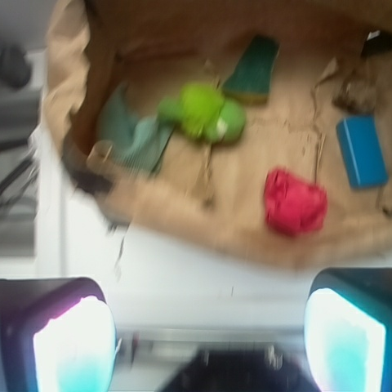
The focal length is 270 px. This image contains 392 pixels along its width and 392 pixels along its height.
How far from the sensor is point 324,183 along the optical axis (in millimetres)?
237

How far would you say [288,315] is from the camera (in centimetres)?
22.2

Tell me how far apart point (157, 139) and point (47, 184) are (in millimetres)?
118

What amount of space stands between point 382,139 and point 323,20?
11.7 centimetres

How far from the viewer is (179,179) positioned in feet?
0.814

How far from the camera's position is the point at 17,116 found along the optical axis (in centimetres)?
27.8

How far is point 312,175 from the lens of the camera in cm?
24.0

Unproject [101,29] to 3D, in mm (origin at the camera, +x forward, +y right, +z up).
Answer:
(203, -73, 129)

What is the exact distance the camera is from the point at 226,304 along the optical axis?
228 mm

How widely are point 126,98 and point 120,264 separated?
156 millimetres

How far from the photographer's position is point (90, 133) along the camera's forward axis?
0.731 ft

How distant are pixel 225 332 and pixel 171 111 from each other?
0.188 meters

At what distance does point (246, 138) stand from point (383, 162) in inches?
4.84

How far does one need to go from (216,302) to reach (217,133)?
14.3 centimetres

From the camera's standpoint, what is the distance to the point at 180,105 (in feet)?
0.699

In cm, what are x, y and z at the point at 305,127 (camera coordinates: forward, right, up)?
(24.6, 10.1, 6.3)

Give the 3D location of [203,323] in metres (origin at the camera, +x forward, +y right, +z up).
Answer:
(0.227, 0.007, -0.110)

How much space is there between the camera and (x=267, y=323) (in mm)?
222
